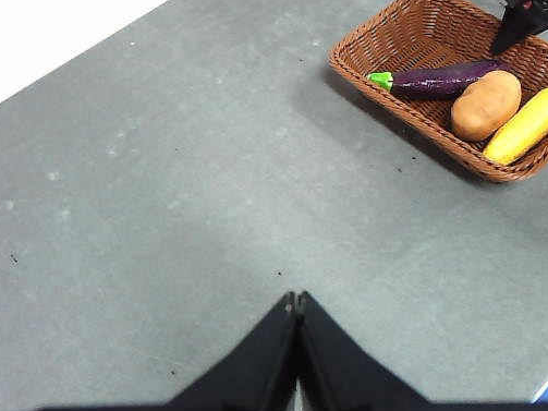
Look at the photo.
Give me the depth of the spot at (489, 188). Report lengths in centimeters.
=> 54.8 cm
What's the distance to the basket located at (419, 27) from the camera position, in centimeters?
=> 68.0 cm
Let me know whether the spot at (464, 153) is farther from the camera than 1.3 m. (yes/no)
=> No
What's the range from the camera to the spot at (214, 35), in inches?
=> 30.8 in
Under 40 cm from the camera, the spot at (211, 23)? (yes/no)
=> No
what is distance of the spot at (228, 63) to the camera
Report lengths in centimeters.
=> 74.1 cm
